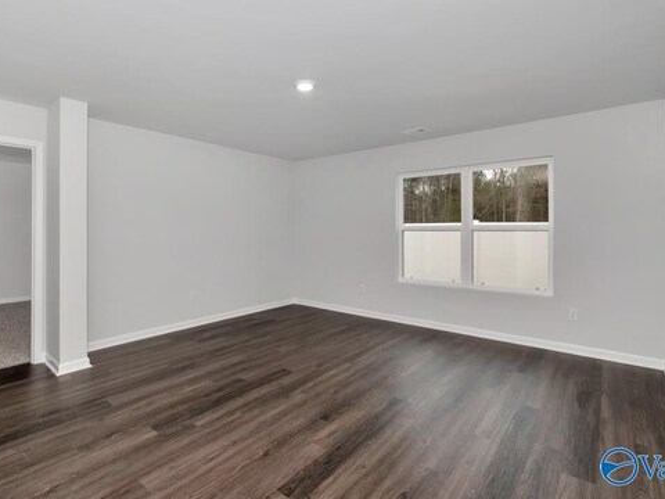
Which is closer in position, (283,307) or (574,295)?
(574,295)

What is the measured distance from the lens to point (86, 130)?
11.2ft

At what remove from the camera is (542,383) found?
134 inches

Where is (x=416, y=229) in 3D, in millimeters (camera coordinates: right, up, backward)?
(1153, 282, -5378)

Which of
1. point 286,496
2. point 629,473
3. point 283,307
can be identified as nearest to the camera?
point 286,496

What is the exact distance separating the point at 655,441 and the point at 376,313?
345 centimetres

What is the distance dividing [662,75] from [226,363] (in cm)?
444

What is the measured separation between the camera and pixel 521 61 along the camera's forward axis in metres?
2.84

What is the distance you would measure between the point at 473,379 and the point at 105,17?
3.83 meters

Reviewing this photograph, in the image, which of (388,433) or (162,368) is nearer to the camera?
(388,433)

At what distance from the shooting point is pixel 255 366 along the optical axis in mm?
3589

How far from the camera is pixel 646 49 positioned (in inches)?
107

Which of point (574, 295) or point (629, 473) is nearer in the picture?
point (629, 473)

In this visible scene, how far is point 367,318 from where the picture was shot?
5697mm

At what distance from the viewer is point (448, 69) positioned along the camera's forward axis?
9.63 ft

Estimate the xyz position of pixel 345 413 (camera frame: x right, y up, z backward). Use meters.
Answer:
(0.08, -1.19, -2.73)

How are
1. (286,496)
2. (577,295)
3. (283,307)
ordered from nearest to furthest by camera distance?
(286,496), (577,295), (283,307)

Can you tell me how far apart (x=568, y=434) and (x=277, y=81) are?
3.28m

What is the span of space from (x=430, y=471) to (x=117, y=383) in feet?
8.53

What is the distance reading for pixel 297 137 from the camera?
16.1 ft

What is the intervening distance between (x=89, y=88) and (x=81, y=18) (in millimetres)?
1169

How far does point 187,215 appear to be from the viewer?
4884 millimetres

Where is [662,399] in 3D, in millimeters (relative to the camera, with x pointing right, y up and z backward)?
(2531, -1161, -3124)
